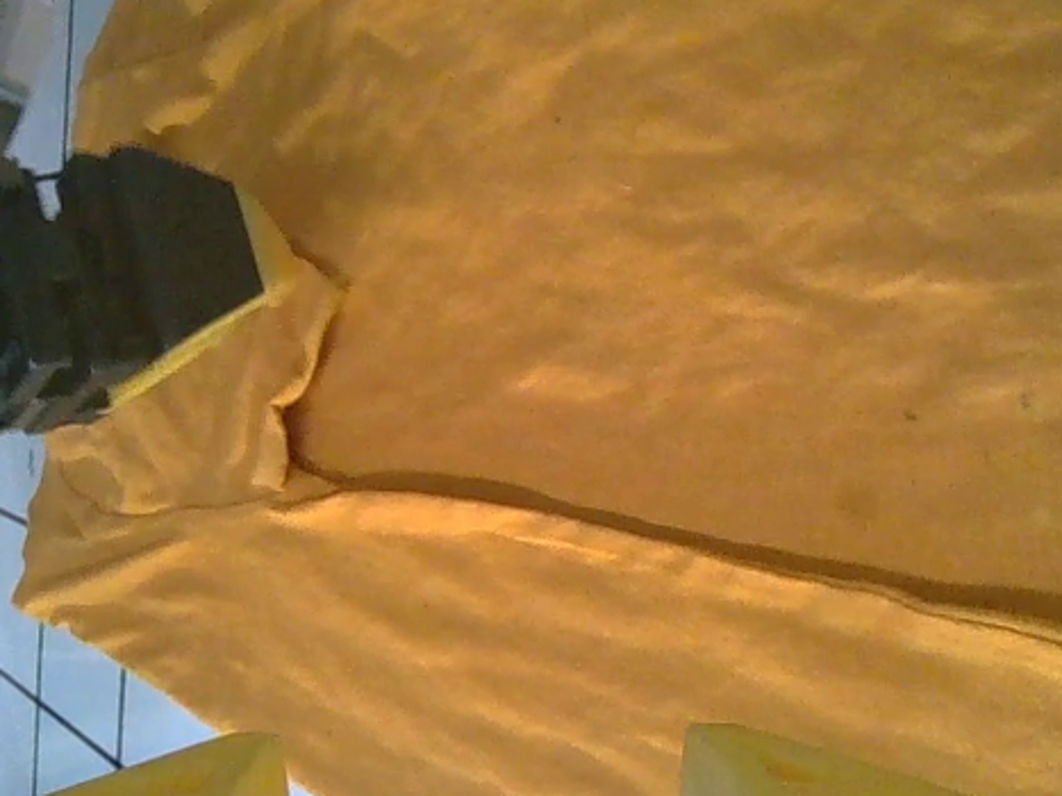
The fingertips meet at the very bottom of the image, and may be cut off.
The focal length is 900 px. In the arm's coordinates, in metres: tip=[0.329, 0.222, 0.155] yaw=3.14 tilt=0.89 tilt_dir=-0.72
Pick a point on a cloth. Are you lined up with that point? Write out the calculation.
Cloth: at (744, 378)
Where the gripper would land, going straight down: (910, 631)
Gap right in the picture ≈ -0.035 m
Gap up in the picture ≈ 0.058 m
Picture right, in the arm's axes = (cos(yaw), sin(yaw)) = (cos(3.14), sin(3.14)) = (-1.000, 0.002)
Picture up, in the arm's axes = (-sin(yaw), cos(yaw)) = (-0.002, -1.000)
Move = gap right * picture right + gap up * picture up = -0.035 * (-1.000, 0.002) + 0.058 * (-0.002, -1.000) = (0.035, -0.058) m
New position = tip + move = (0.329, 0.222) + (0.035, -0.058) = (0.364, 0.164) m
Length of the move = sqrt(0.035^2 + (-0.058)^2) = 0.068 m
Lined up (within 0.02 m)? 0.068 >= 0.02, so no
